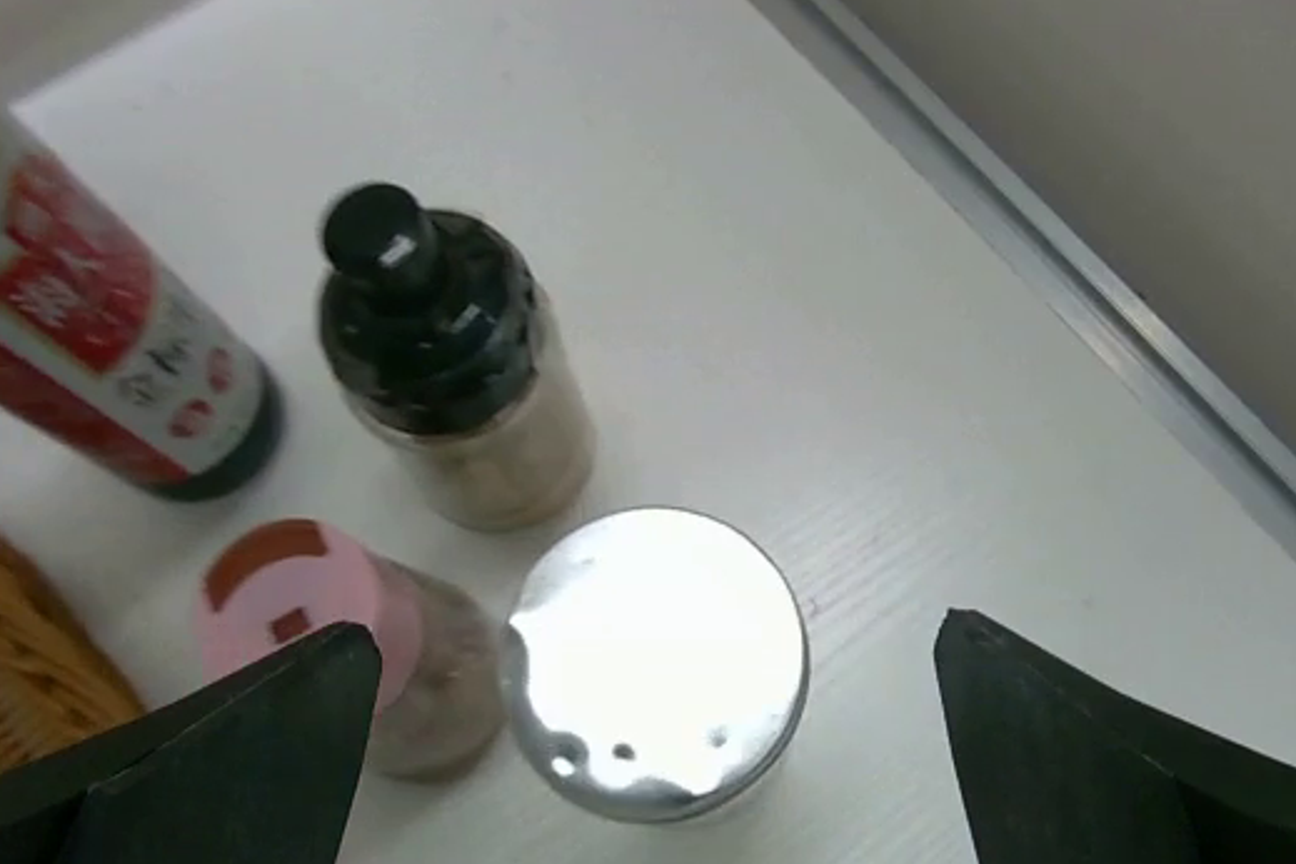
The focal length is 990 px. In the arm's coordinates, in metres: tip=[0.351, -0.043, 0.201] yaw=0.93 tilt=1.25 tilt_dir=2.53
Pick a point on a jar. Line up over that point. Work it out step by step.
Jar: pixel (657, 648)
Where the gripper would land: (675, 682)
Gap right in the image ≈ -0.003 m
Gap up in the image ≈ 0.006 m
Image right, in the arm's axes = (cos(yaw), sin(yaw)) = (cos(0.93), sin(0.93)) = (0.598, 0.802)
Image up, in the arm's axes = (-sin(yaw), cos(yaw)) = (-0.802, 0.598)
Move = gap right × image right + gap up × image up = -0.003 × (0.598, 0.802) + 0.006 × (-0.802, 0.598) = (-0.007, 0.001) m
Goal = tip + move = (0.351, -0.043) + (-0.007, 0.001) = (0.344, -0.042) m
Distance to move = √((-0.007)² + 0.001²) = 0.007 m
Lined up before the move (within 0.02 m)? 0.007 < 0.02, so yes
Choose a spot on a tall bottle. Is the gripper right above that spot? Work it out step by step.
Tall bottle: pixel (41, 305)
Where the gripper would land: (675, 682)
Gap right in the image ≈ -0.161 m
Gap up in the image ≈ 0.102 m
Image right, in the arm's axes = (cos(yaw), sin(yaw)) = (cos(0.93), sin(0.93)) = (0.598, 0.802)
Image up, in the arm's axes = (-sin(yaw), cos(yaw)) = (-0.802, 0.598)
Move = gap right × image right + gap up × image up = -0.161 × (0.598, 0.802) + 0.102 × (-0.802, 0.598) = (-0.178, -0.068) m
Goal = tip + move = (0.351, -0.043) + (-0.178, -0.068) = (0.173, -0.111) m
Distance to move = √((-0.178)² + (-0.068)²) = 0.191 m
Lined up (within 0.02 m)? 0.191 ≥ 0.02, so no
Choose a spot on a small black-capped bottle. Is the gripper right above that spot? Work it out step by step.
Small black-capped bottle: pixel (440, 335)
Where the gripper would land: (675, 682)
Gap right in the image ≈ -0.061 m
Gap up in the image ≈ 0.094 m
Image right, in the arm's axes = (cos(yaw), sin(yaw)) = (cos(0.93), sin(0.93)) = (0.598, 0.802)
Image up, in the arm's axes = (-sin(yaw), cos(yaw)) = (-0.802, 0.598)
Move = gap right × image right + gap up × image up = -0.061 × (0.598, 0.802) + 0.094 × (-0.802, 0.598) = (-0.112, 0.007) m
Goal = tip + move = (0.351, -0.043) + (-0.112, 0.007) = (0.239, -0.036) m
Distance to move = √((-0.112)² + 0.007²) = 0.112 m
Lined up (within 0.02 m)? 0.112 ≥ 0.02, so no
